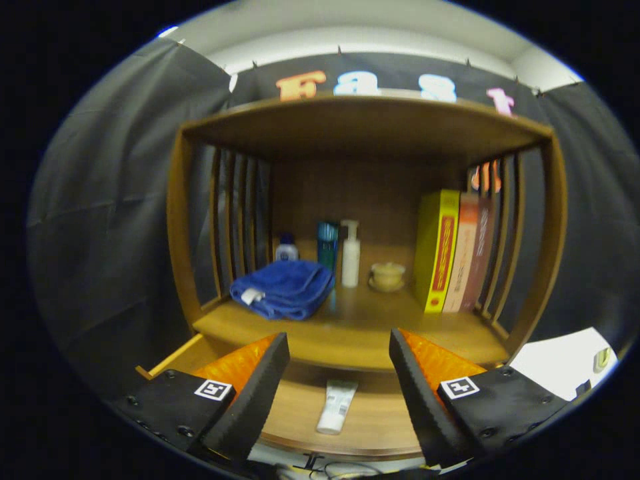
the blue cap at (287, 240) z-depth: 61.6cm
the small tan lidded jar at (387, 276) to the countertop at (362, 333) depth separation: 17.2cm
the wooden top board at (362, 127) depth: 33.1cm
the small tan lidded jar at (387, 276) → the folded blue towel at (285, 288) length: 25.4cm
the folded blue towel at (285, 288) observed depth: 41.5cm
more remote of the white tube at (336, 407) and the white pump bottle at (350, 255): the white pump bottle
